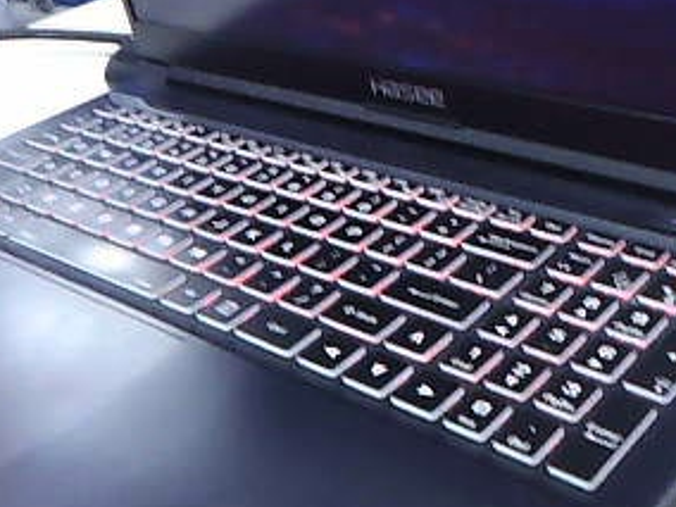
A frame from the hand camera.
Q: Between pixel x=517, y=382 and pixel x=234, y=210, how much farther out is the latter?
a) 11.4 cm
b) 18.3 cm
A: a
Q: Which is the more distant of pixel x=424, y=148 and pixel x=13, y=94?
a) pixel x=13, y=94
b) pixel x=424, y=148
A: a
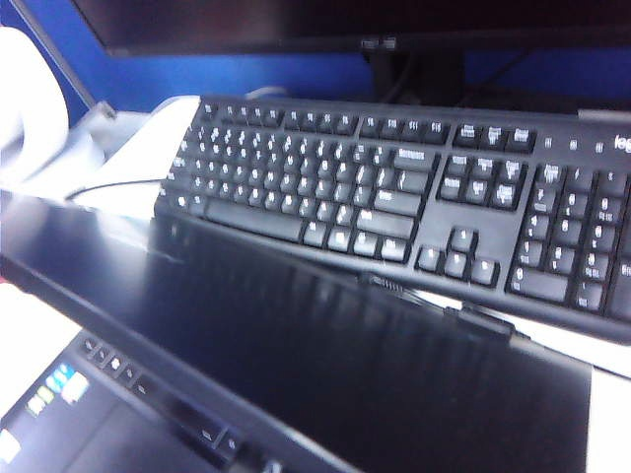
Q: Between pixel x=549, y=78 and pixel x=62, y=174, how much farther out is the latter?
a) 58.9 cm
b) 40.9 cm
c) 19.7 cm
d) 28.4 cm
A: c
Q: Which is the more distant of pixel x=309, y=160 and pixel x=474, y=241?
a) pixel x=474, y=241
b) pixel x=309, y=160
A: b
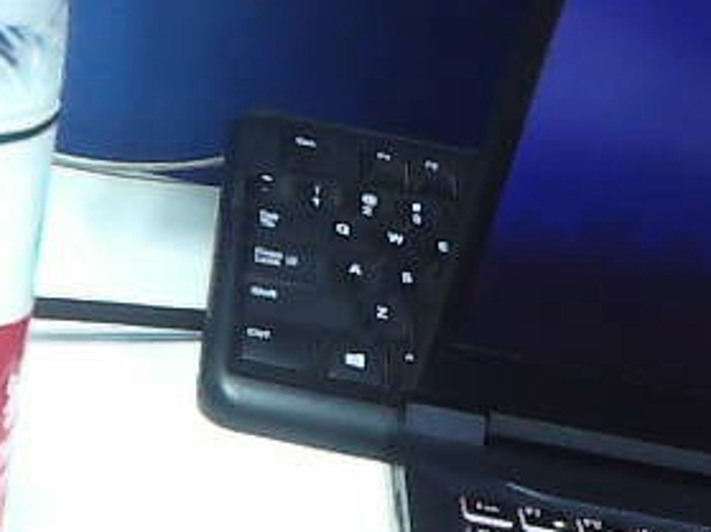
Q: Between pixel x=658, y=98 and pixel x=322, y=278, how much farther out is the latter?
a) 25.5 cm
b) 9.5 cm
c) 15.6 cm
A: b
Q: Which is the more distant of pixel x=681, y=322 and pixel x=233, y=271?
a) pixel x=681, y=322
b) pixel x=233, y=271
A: b
